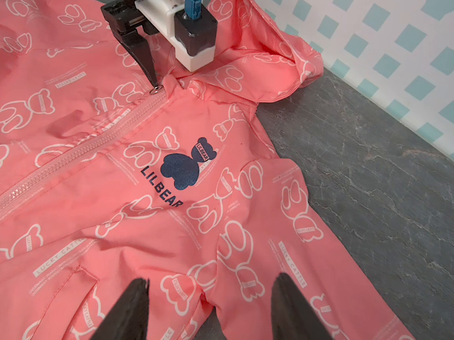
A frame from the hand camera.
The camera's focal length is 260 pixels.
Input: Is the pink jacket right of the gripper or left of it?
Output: left
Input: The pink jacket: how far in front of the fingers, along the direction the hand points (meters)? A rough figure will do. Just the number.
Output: 0.16
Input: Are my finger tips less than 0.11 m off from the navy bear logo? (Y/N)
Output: N.
